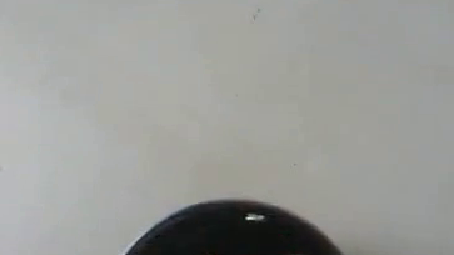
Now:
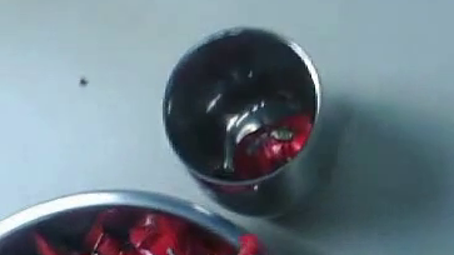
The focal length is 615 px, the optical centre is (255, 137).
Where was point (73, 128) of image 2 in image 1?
out of view
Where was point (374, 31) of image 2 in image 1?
[418, 170]
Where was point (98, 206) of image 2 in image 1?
out of view
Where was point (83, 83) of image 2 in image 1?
out of view
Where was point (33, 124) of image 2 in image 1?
out of view
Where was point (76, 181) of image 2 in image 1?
out of view
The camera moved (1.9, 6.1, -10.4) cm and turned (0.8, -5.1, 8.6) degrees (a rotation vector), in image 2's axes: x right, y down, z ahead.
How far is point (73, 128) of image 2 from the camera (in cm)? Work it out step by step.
In image 1: out of view, so can't triangulate
Depth ≈ 34.7 cm
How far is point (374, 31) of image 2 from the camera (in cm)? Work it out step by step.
In image 1: (418, 170)
Lens distortion: small
With the camera's turn undone = (418, 170) rotated by (-0.8, 5.1, -8.6) degrees = (482, 150)
Parallax in y = 150 - 31 = 119 px
Pixels from centre = 150 - 137 = 13 px
Depth = (focal length × move down - pixels from centre × move ahead) / parallax = (615 × 6.1 - 13 × (-10.4)) / 119 = (3751.5 - (-135.2)) / 119 = 3886.7 / 119 = 32.7 cm
